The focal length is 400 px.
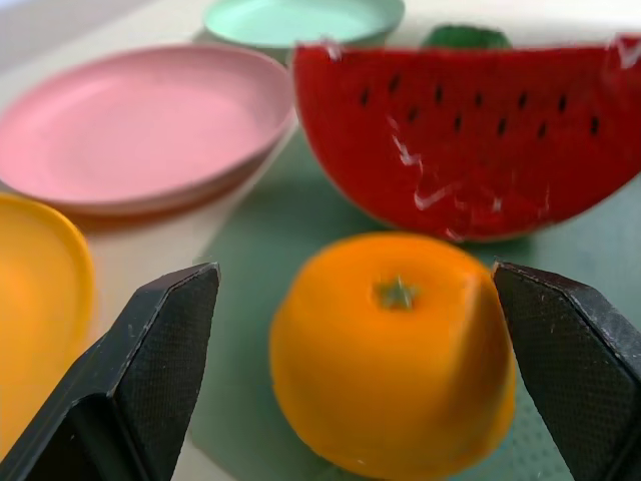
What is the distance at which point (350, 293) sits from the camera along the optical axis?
0.100m

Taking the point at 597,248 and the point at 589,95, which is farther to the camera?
the point at 597,248

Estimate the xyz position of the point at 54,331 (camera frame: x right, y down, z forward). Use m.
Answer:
(-0.111, 0.037, 0.163)

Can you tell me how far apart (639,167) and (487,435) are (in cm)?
12.1

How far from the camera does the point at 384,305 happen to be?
0.094 m

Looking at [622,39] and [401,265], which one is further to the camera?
[622,39]

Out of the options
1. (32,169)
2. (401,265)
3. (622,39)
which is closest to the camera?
(401,265)

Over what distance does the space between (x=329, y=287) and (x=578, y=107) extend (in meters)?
0.119

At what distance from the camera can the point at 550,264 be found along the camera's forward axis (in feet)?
0.561

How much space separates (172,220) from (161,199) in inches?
0.49

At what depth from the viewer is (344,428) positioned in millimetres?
88

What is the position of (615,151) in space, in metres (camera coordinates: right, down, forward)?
(0.110, -0.034, 0.145)

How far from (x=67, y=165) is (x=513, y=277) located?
10.64 inches

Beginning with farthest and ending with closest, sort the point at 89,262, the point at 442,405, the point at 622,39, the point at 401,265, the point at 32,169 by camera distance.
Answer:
the point at 32,169 → the point at 89,262 → the point at 622,39 → the point at 401,265 → the point at 442,405

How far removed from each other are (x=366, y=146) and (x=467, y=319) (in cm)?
9.3

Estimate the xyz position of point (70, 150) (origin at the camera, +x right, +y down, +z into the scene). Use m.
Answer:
(-0.170, -0.063, 0.265)

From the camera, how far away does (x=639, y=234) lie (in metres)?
0.179

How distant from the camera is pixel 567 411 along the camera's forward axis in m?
0.071

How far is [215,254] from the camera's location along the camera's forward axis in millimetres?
191

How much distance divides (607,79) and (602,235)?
0.244 ft

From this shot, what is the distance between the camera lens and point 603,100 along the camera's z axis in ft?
0.462

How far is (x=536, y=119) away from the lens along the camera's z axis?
0.150 meters

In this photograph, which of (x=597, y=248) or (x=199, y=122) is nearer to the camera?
(x=597, y=248)
